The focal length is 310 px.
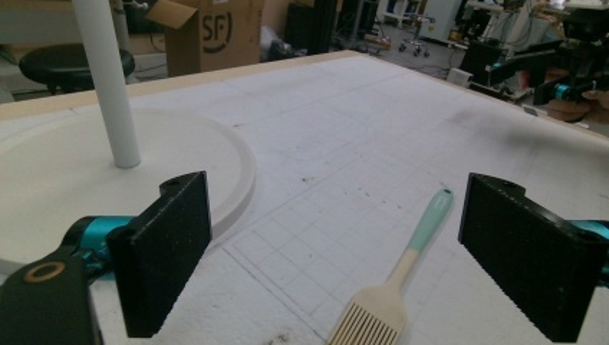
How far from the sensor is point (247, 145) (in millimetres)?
307

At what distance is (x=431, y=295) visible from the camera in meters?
0.206

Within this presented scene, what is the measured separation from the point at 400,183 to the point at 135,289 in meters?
0.281

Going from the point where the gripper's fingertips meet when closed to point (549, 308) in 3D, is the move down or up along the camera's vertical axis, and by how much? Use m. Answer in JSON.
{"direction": "down", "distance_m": 0.022}

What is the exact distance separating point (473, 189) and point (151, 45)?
2994 millimetres

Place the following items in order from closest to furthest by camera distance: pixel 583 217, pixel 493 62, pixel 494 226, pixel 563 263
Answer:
pixel 563 263, pixel 494 226, pixel 583 217, pixel 493 62

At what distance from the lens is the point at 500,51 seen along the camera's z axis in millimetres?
2887

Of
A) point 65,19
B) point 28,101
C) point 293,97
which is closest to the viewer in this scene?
point 28,101

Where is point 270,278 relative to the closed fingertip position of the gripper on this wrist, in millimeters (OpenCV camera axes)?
(-31, 59, 84)

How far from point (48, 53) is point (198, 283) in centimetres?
121.9

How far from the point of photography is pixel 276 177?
0.943 feet

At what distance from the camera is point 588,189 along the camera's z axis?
365mm

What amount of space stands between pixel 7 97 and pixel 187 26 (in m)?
0.921

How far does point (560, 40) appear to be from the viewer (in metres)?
0.418

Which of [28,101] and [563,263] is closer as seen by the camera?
[563,263]

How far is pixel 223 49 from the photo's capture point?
71.59 inches

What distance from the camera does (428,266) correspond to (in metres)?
0.226

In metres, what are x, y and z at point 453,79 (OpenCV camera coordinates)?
(1.524, -0.957, 3.193)

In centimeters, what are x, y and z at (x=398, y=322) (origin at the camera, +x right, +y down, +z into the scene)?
(5.5, 8.9, 18.4)

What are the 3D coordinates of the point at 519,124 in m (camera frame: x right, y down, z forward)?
(0.356, -0.081, 0.514)

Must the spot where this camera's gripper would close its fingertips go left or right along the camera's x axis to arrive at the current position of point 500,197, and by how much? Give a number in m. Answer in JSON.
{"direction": "right", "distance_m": 0.043}

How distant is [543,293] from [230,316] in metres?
0.150

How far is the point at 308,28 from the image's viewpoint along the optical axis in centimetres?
333.5

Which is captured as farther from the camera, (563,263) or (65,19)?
(65,19)

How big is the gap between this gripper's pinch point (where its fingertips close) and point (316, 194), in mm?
162

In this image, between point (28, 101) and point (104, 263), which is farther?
point (28, 101)

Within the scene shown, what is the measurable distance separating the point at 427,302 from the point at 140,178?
0.225 metres
